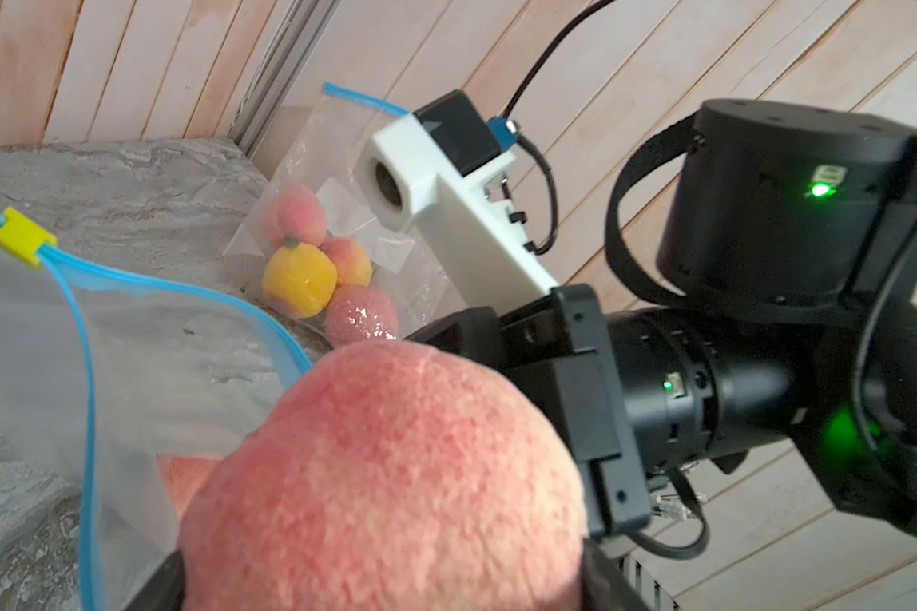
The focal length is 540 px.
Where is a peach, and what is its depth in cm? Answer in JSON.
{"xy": [385, 531], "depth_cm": 7.7}
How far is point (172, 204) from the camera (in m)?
0.572
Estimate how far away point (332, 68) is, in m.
0.679
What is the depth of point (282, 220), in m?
0.549
